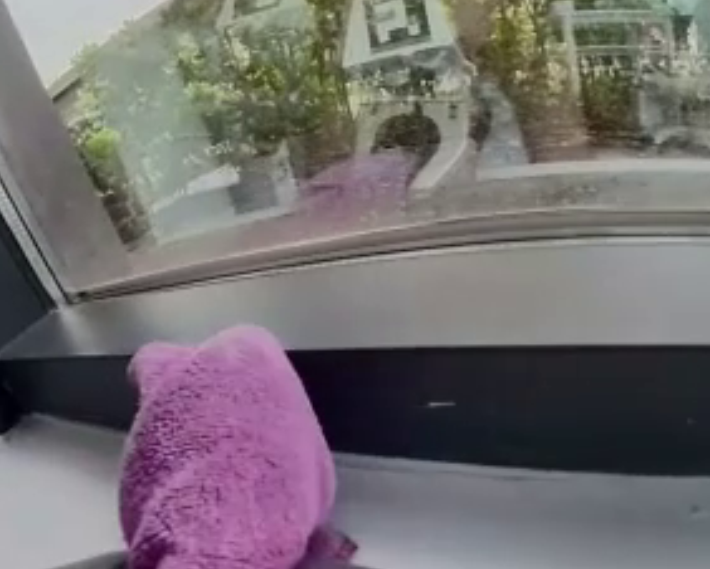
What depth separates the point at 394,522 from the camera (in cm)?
11.0

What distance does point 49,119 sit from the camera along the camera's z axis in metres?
0.237

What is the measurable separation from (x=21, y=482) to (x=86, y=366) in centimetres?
8.7

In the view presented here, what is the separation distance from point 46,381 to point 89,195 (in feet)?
0.562

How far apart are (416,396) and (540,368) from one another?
0.116 ft

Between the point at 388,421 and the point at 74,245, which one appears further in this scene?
the point at 74,245

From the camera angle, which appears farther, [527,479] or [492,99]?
[492,99]

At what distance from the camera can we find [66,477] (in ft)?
0.447

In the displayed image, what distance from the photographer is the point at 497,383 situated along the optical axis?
10.9 centimetres

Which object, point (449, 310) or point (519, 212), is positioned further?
point (519, 212)

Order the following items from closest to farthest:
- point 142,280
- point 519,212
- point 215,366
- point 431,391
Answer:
point 215,366 → point 431,391 → point 519,212 → point 142,280

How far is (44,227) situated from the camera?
0.217m

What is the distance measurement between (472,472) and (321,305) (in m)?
0.075

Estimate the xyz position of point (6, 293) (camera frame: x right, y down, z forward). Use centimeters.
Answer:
(-22.7, -0.4, 18.4)

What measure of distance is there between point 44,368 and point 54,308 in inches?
3.24

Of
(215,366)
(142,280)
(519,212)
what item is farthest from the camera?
(142,280)

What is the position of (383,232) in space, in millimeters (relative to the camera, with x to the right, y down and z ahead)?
(13, -23, 176)

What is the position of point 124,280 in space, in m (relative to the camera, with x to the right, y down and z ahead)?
(-0.149, -0.007, 0.220)

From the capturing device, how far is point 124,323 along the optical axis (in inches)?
6.34

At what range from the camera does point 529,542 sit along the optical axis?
9.9 cm

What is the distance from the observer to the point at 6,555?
9.6 centimetres

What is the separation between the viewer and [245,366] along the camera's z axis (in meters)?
0.093

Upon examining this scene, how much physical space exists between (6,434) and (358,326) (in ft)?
0.806
